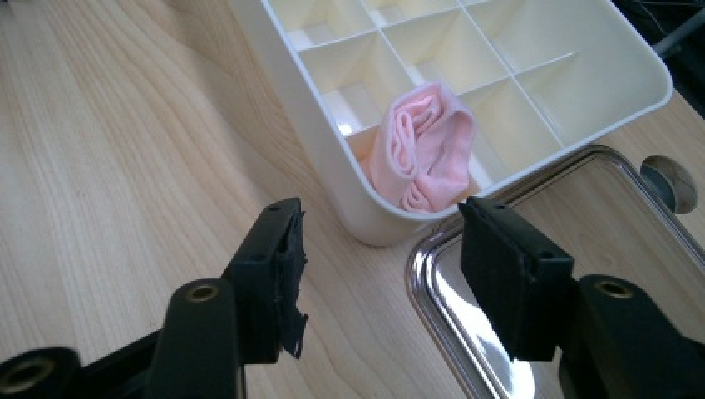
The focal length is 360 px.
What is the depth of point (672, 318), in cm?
23.6
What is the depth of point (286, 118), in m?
0.236
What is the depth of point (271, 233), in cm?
8.2
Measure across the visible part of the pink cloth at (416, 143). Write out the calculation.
True size ~ 5.0 cm
Edges: (382, 126), (467, 170)
Apparent size = sqrt((467 - 382)**2 + (170 - 126)**2) = 96 px
